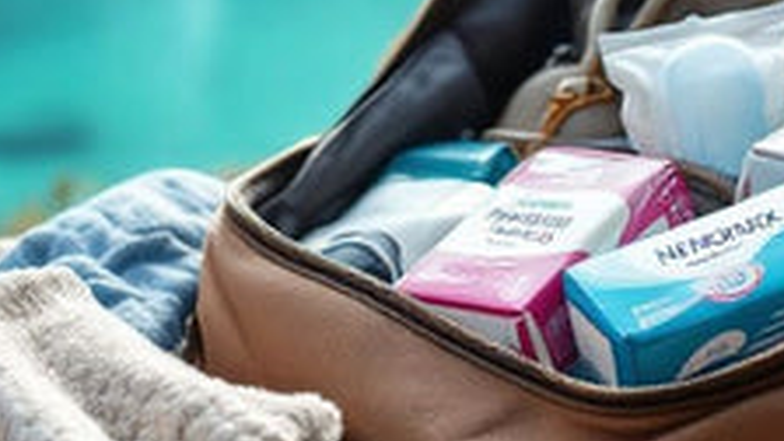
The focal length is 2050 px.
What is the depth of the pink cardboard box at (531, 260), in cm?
74.5
